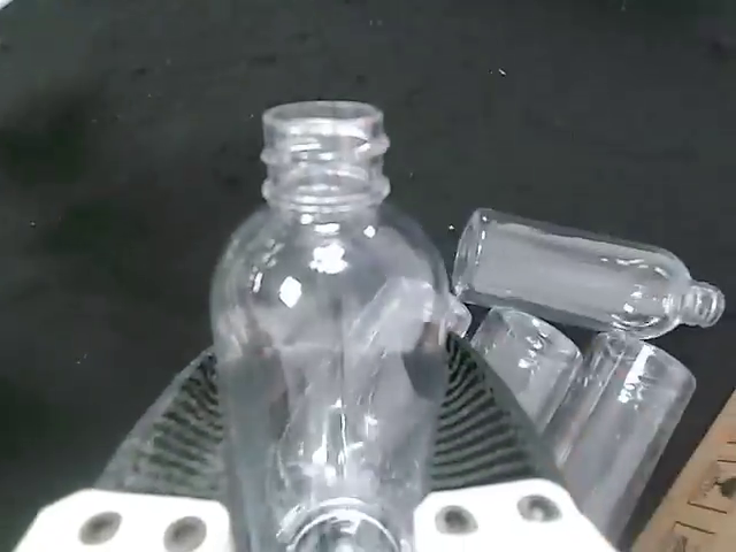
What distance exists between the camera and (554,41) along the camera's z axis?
0.272 meters

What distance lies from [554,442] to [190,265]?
174 mm

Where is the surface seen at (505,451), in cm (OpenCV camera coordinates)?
(2.9, 3.6, 10.4)

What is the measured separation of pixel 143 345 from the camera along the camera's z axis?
0.745 ft

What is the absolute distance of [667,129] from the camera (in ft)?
0.861

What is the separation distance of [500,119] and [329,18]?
3.99 inches

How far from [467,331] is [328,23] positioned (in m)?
0.170

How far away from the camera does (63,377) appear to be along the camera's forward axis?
223 millimetres

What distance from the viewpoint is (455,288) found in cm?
22.8

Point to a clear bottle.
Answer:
[328,312]

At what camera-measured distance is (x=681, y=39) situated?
0.275 meters

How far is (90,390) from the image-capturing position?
222 millimetres

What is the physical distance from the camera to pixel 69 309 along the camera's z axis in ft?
0.755

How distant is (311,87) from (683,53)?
196 millimetres

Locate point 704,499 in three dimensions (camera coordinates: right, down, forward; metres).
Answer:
(0.133, 0.089, 0.202)
